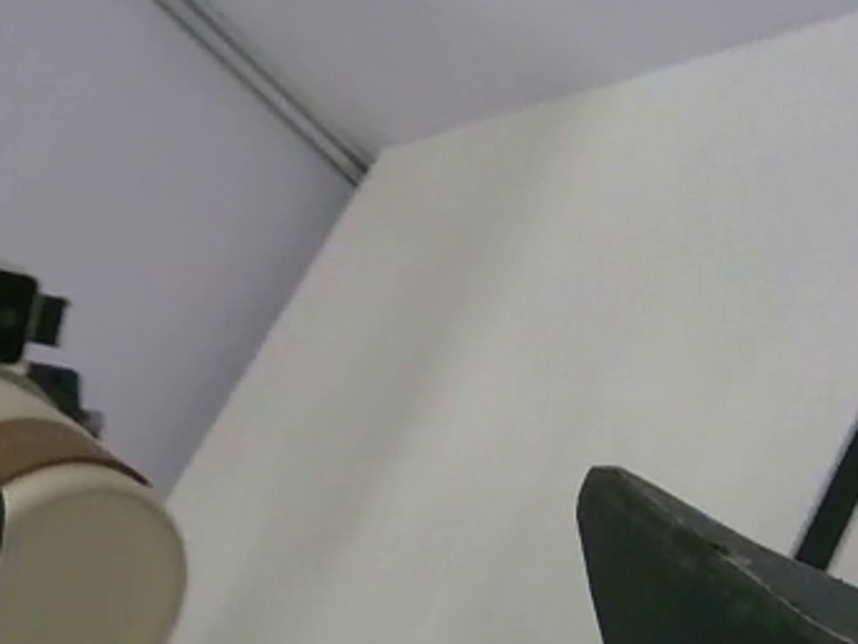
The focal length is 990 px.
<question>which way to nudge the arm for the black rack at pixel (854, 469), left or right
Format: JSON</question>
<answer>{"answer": "right"}</answer>
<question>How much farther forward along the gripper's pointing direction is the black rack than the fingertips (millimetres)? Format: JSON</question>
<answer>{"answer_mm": 66}</answer>
